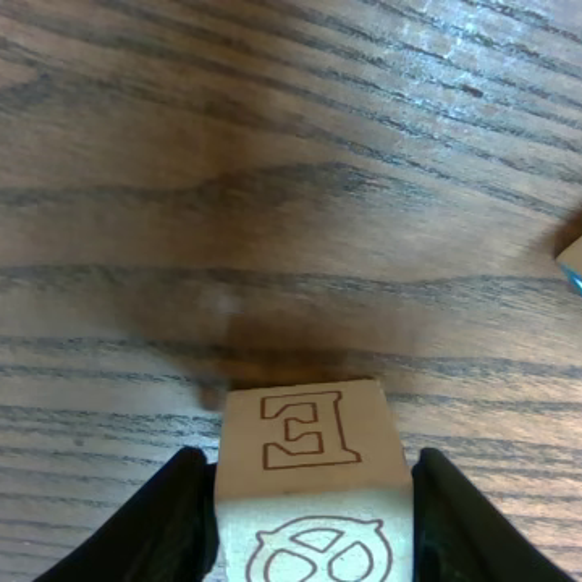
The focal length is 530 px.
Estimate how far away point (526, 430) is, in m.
0.113
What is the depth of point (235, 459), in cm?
8.6
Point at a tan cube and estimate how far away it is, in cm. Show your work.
Position in the image: (312, 495)
Endpoints: (217, 480), (409, 480)
Apparent size = 409 - 217 = 192 px
True size ≈ 3.0 cm
Distance = focal length * true size / apparent size = 530 * 3.0 / 192 = 8.3 cm
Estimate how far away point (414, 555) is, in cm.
6.9
